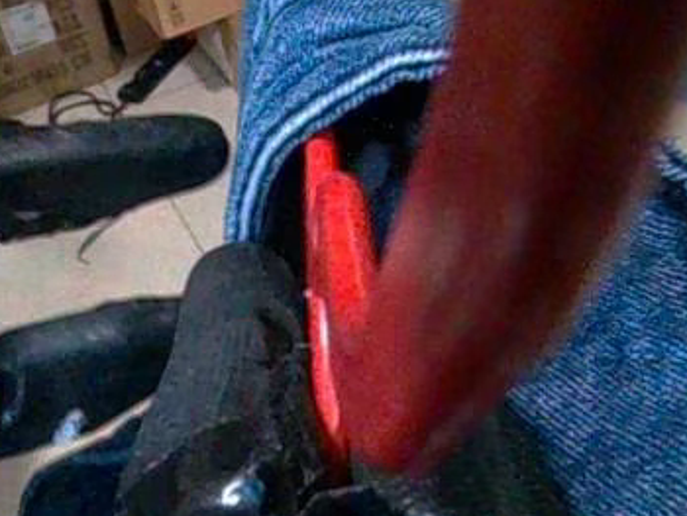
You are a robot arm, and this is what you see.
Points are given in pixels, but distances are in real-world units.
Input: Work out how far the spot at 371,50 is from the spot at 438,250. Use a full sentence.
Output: Taking depth into account, the spot at 371,50 and the spot at 438,250 are 4.4 centimeters apart.
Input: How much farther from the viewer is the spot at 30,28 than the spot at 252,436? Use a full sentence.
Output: Taking the spot at 252,436 as the reference, the spot at 30,28 is farther away by 126.8 centimeters.
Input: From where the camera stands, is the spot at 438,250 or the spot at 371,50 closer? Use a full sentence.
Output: Of the two, the spot at 438,250 and the spot at 371,50, the one nearest the camera is the spot at 438,250.
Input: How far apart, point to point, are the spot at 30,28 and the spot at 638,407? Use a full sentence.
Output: Going straight from the spot at 30,28 to the spot at 638,407 covers 144.1 centimeters.
